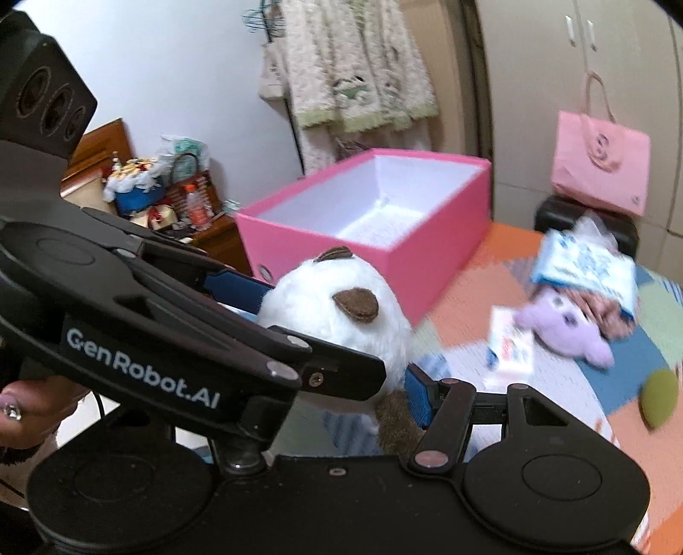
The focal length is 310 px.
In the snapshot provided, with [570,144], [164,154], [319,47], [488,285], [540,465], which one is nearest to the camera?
[540,465]

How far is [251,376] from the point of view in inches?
2.37

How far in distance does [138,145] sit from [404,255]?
4.398 feet

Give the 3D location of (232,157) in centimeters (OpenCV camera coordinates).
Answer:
(-49.1, -66.0, 134.9)

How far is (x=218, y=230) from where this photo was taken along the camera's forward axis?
3.535ft

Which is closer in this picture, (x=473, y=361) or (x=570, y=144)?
(x=473, y=361)

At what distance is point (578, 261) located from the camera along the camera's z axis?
252 mm

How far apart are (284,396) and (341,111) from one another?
1036 mm

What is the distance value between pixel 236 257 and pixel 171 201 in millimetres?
369

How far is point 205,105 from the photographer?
1161 mm

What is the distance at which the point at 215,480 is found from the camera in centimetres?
4.9

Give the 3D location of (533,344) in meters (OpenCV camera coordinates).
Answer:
(0.185, 0.045, 0.254)

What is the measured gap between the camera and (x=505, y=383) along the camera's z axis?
0.755 ft

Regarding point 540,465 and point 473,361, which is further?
point 473,361

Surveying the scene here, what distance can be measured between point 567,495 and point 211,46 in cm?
164.8

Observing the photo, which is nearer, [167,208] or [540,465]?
[540,465]

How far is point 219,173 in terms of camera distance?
4.408ft

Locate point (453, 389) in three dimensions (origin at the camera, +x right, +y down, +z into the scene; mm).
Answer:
(38, 30, 95)

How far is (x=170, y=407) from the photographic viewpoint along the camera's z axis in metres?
0.053

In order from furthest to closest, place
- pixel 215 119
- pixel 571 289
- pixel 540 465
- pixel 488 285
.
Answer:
1. pixel 215 119
2. pixel 488 285
3. pixel 571 289
4. pixel 540 465

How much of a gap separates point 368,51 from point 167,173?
88.5 centimetres

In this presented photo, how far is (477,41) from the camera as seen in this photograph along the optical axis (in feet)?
2.537

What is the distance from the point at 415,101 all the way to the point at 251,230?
3.249 feet
